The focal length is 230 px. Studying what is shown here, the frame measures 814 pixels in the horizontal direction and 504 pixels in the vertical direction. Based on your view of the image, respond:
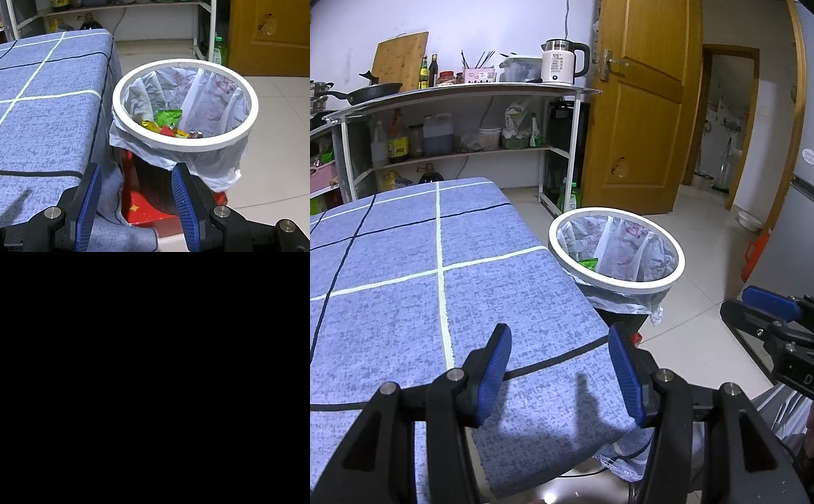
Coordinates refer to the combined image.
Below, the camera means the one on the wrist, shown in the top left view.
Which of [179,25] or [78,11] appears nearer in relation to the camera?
[78,11]

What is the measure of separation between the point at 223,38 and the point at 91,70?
0.956 metres

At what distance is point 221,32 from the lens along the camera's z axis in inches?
44.01

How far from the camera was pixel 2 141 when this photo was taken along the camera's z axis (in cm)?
24.3

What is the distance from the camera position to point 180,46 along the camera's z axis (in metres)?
1.467

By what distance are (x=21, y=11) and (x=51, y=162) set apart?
1171 mm

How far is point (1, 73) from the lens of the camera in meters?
0.407

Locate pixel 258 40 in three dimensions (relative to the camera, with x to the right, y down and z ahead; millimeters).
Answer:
(579, -455, 1085)

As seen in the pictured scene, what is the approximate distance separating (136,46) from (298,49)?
1068 mm

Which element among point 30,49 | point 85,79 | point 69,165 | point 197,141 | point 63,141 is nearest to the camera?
point 69,165

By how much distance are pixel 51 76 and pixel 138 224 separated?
1.179 ft

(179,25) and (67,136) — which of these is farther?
(179,25)

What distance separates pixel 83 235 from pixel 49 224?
0.013 metres

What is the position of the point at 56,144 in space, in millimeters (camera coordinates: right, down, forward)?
(-114, 22, 243)

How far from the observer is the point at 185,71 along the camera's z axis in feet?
1.478

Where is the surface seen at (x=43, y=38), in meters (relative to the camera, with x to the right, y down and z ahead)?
(-0.326, -0.258, 0.569)

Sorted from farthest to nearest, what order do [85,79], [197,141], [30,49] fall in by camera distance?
[30,49] → [85,79] → [197,141]

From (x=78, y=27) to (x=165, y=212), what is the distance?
4.038 feet

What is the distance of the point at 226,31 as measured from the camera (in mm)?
1116

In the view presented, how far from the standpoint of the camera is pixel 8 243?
0.060 meters

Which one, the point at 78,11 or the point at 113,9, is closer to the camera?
the point at 78,11

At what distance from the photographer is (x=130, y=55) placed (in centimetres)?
146.1

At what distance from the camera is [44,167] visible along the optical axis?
0.709ft
